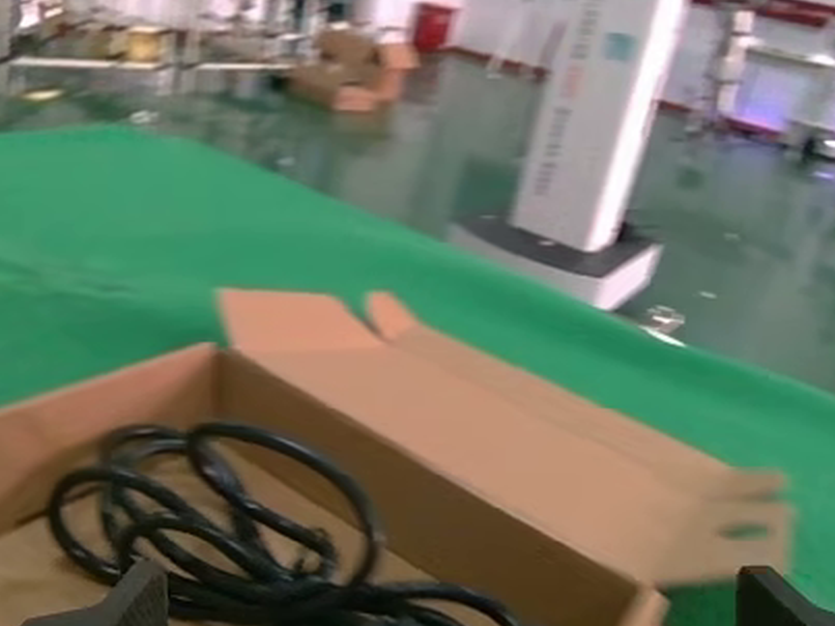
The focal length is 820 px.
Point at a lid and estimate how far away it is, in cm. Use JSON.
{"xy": [655, 510], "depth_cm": 41.5}
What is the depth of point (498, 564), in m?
0.35
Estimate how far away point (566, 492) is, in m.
0.40
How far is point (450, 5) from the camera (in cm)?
671.2
